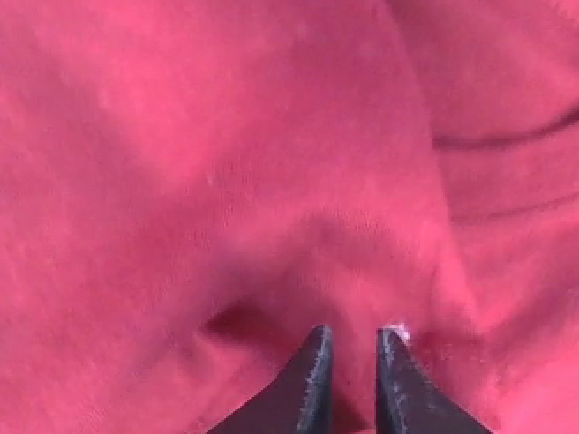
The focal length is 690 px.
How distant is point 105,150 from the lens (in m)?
0.151

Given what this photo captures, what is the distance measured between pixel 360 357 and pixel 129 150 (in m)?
0.069

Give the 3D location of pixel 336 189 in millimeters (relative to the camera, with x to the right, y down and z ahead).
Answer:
(10, -6, 150)

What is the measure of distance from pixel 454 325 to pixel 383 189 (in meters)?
0.039

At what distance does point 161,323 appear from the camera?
15.3cm

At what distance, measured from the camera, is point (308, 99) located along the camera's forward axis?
152 mm

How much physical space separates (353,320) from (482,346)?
0.035m

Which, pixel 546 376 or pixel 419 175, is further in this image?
pixel 546 376

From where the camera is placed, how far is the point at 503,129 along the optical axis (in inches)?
6.46

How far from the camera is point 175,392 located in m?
0.157

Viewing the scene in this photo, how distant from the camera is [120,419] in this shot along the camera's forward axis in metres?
0.156

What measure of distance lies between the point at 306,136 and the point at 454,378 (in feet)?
0.224

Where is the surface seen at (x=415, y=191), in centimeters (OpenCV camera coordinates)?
(2.8, -0.6, 15.1)

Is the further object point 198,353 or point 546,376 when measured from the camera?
point 546,376

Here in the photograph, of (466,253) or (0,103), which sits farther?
(466,253)

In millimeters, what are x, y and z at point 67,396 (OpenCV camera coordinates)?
(-48, 39, 154)

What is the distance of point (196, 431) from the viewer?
15.9 cm

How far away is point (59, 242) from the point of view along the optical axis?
152mm

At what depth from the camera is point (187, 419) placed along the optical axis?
0.159m
